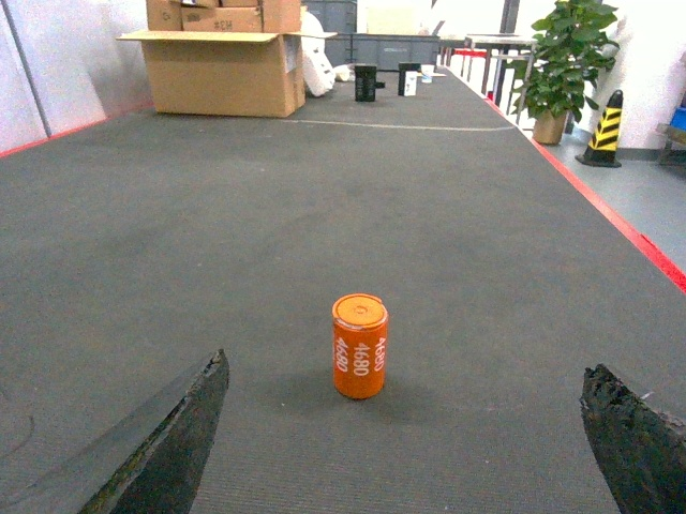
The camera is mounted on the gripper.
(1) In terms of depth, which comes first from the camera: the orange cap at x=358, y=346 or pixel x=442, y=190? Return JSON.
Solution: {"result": "orange cap at x=358, y=346"}
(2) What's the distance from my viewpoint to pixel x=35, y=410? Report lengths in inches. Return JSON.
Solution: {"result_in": 13.8}
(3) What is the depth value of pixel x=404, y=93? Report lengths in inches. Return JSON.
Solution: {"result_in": 74.0}
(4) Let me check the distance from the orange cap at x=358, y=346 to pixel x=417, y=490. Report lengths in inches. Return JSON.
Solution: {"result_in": 4.3}
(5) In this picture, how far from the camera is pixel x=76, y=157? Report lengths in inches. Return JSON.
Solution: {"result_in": 39.0}
